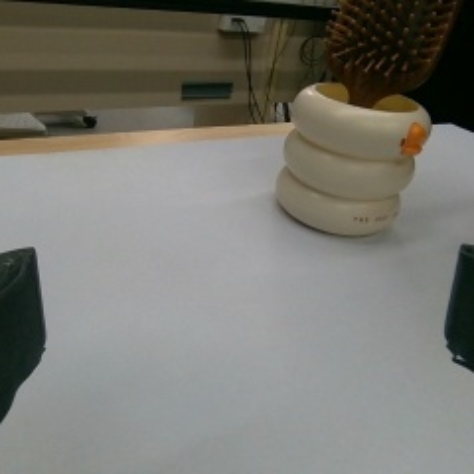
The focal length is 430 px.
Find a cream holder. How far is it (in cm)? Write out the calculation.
Position in the image: (352, 145)
Edges: (286, 147), (411, 173)
Size in the image = √((411 − 286)² + (173 − 147)²) = 128 px
True size ≈ 9.4 cm
Distance = focal length × true size ÷ size in the image = 430 × 9.4 ÷ 128 = 31.6 cm
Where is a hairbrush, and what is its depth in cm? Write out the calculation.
Position in the image: (386, 34)
Edges: (326, 54), (439, 54)
Size in the image = 439 − 326 = 113 px
True size ≈ 7.7 cm
Distance = focal length × true size ÷ size in the image = 430 × 7.7 ÷ 113 = 29.3 cm
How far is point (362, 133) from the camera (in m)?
0.287
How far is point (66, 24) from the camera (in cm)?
127.9
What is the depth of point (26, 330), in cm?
8.2
